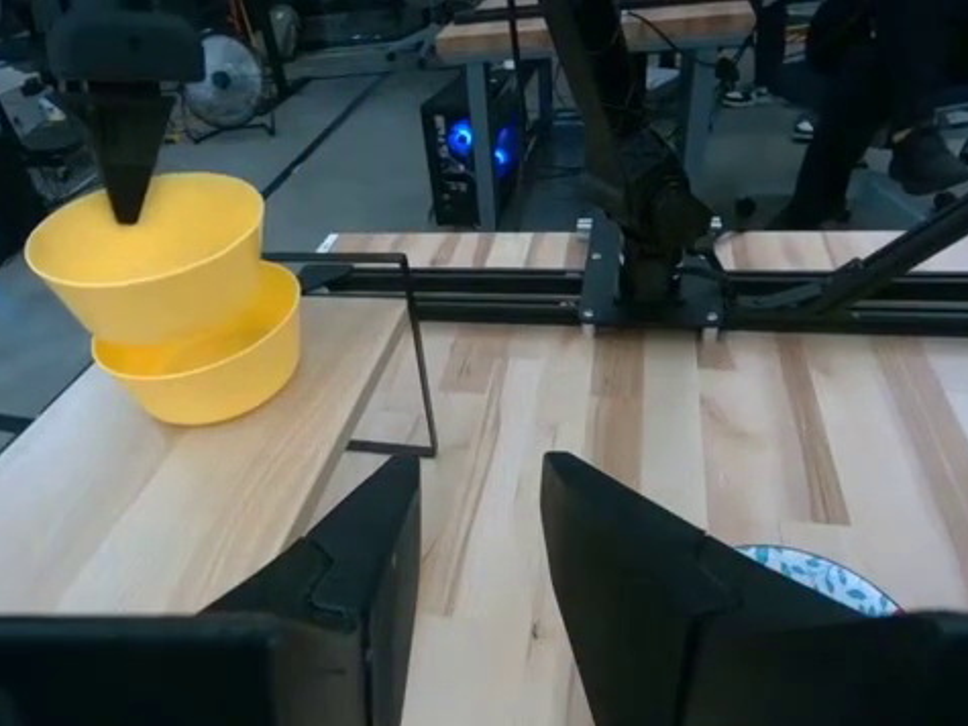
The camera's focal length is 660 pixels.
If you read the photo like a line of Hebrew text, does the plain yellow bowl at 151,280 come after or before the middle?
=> after
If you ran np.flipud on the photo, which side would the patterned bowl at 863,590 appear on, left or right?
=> right
